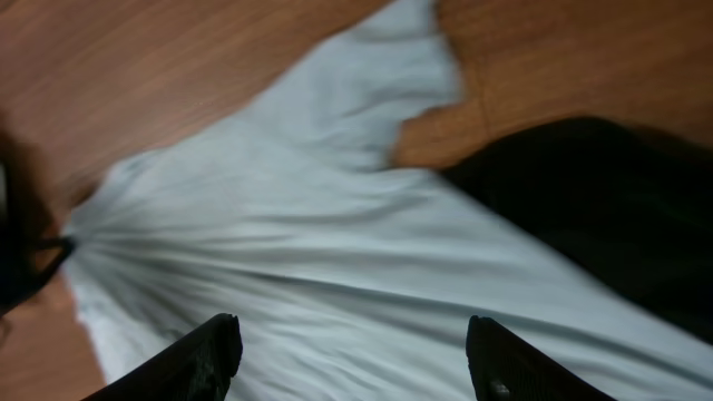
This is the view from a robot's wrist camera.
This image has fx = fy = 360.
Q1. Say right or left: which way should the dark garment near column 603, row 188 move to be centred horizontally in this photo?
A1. Left

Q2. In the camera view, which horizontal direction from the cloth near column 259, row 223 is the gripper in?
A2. Right

